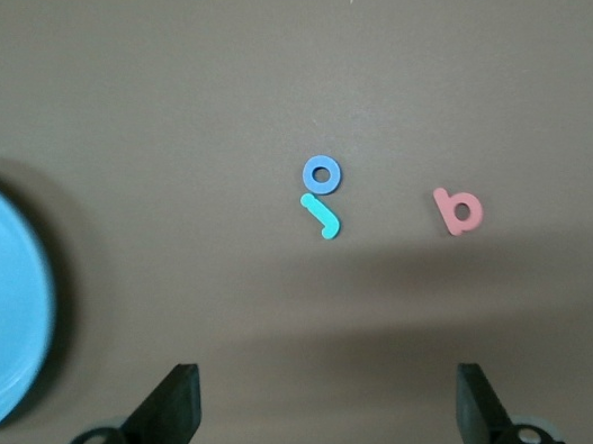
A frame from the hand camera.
### Which side would I find the blue plate at column 24, row 299 on relative to my fingers, left or right?
[A] right
[B] left
[B]

### Along the gripper's pointing direction, would the blue plate at column 24, row 299 lie beyond a 320 mm advance?
[A] Yes
[B] No
[B]

